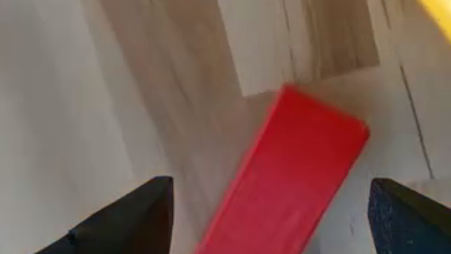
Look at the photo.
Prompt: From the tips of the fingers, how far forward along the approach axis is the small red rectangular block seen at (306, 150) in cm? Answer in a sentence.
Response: That'd be 3.0 centimetres.

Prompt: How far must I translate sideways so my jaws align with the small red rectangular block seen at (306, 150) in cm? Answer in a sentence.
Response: It's 1.0 centimetres to the right.

